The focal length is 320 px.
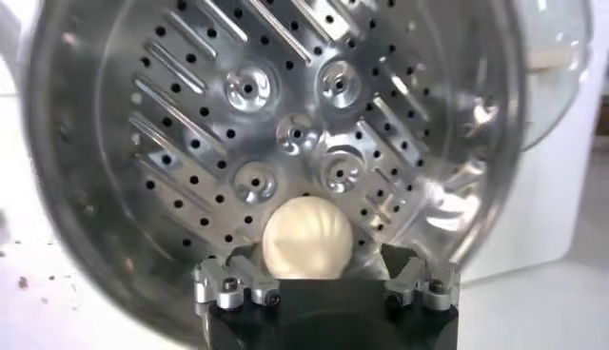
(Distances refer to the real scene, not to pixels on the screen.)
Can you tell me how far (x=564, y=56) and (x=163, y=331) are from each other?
1.672 ft

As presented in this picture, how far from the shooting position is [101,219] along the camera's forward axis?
0.186 metres

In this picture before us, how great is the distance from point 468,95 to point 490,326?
0.369 meters

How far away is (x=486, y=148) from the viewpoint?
24.6cm

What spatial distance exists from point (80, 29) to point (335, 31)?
0.524ft

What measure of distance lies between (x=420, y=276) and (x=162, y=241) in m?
0.171

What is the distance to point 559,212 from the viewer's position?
0.544 metres

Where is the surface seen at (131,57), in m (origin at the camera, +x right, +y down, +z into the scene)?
(-0.112, -0.077, 0.198)

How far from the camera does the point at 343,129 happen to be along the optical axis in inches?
10.03

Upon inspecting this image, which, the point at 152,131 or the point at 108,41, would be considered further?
the point at 152,131

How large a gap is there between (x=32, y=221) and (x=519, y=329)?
63.3 cm

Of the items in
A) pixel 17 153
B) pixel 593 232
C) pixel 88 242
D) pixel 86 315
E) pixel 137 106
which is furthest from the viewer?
pixel 593 232

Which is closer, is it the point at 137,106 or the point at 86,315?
the point at 137,106

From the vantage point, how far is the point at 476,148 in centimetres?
25.5

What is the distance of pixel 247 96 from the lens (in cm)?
22.8

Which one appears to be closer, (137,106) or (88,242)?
(88,242)

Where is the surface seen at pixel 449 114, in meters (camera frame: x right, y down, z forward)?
(0.123, -0.056, 0.274)

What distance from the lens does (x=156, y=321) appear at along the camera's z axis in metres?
0.181

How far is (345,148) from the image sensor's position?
10.19 inches

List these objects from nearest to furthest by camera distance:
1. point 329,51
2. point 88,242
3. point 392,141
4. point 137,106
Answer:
1. point 88,242
2. point 137,106
3. point 329,51
4. point 392,141

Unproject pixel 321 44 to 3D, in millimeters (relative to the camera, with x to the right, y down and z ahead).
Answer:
(10, -100, 234)

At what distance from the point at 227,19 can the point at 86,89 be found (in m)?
0.099

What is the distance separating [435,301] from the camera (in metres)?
0.146
